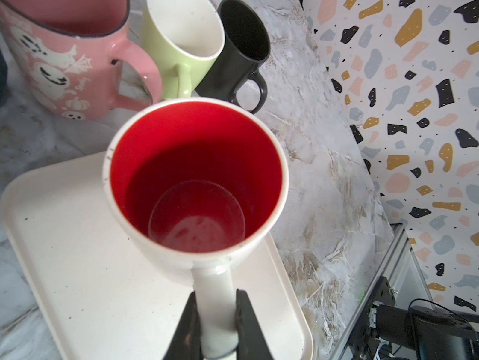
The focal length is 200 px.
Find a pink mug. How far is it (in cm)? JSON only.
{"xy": [66, 38], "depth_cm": 13.1}
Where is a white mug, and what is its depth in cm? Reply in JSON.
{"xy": [187, 139], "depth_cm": 12.7}
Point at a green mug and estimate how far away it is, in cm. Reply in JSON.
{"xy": [181, 28], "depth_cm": 23.4}
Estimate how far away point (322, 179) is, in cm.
44.3
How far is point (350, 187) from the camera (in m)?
0.498
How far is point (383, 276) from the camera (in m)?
0.483
